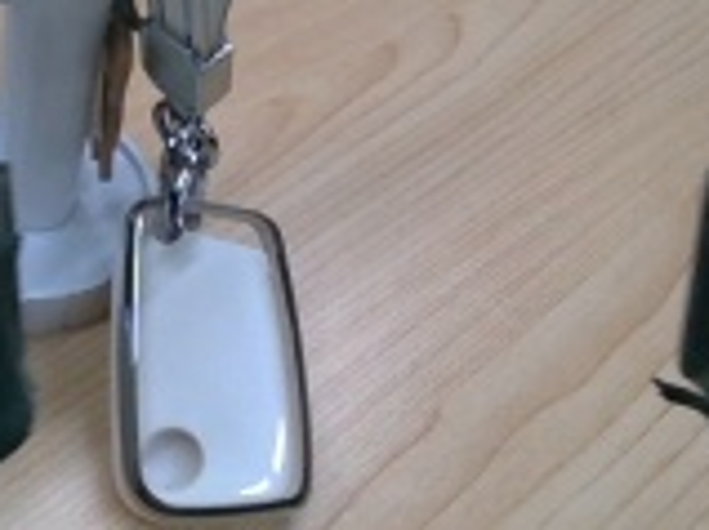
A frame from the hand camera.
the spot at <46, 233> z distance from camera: 21 cm
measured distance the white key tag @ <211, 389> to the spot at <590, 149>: 17 cm
